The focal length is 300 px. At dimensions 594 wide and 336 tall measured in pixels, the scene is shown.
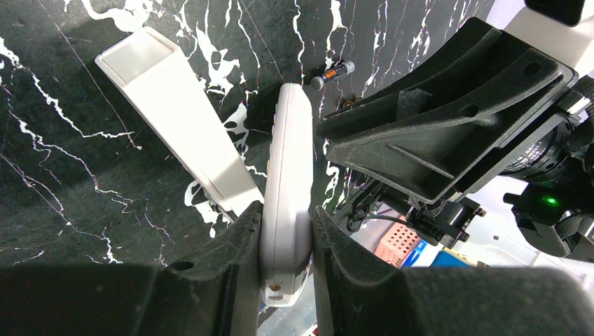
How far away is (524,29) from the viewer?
0.18 m

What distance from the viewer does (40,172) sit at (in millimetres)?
121

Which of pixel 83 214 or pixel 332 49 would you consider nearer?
pixel 83 214

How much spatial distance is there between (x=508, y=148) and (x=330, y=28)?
0.14m

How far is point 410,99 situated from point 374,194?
12.90 inches

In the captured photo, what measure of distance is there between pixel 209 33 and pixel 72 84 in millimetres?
62

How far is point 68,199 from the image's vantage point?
13.5 centimetres

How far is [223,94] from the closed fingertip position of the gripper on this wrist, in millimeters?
73

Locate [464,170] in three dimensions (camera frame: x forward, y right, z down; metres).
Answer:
(0.178, 0.102, 0.000)

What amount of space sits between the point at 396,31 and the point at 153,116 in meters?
0.25

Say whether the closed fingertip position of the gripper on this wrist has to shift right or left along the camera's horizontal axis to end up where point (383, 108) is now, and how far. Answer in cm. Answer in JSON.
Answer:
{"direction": "right", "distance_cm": 6.3}

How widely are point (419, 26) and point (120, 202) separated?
1.038 feet

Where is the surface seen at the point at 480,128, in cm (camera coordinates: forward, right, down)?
(16.9, 10.7, -2.4)

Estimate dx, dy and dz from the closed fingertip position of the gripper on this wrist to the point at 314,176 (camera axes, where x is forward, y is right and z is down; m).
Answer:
(0.164, 0.026, -0.012)

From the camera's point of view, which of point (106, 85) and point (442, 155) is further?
point (442, 155)

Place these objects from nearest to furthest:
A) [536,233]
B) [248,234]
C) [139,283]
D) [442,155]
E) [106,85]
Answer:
[139,283], [248,234], [106,85], [442,155], [536,233]

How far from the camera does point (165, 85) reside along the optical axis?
11.0 cm

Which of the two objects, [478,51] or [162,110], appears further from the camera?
[478,51]

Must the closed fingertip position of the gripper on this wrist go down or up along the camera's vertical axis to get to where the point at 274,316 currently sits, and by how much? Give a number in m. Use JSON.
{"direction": "down", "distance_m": 0.213}

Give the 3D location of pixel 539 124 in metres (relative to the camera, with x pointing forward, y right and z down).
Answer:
(0.163, 0.135, -0.025)

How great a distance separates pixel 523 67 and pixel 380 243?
2.476 feet

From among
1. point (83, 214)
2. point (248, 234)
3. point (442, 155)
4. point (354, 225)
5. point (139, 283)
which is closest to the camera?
point (139, 283)

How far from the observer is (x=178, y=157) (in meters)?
0.14

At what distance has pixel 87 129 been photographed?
0.412 feet

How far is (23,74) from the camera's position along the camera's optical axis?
0.332ft

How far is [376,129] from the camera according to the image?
0.17m

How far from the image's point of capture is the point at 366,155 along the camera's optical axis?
179 millimetres
